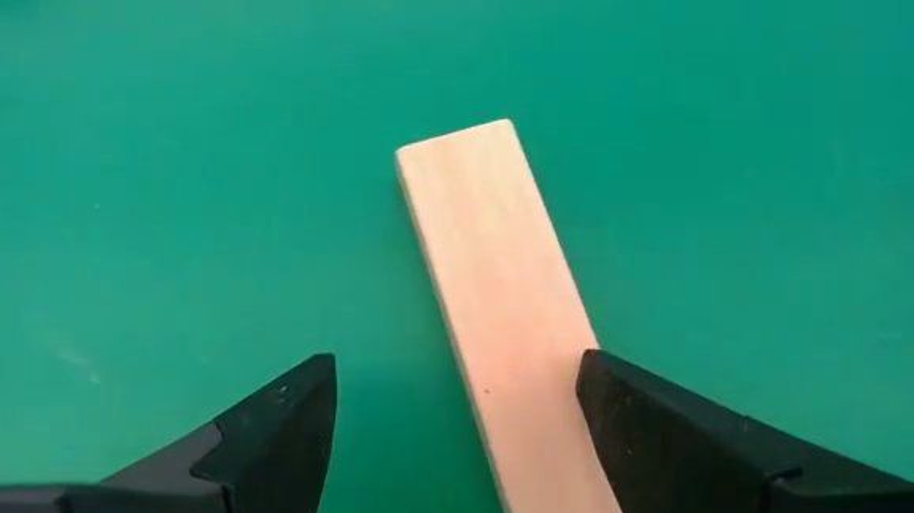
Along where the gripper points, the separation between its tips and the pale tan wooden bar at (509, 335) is 0.01 metres.
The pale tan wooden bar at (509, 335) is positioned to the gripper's right.
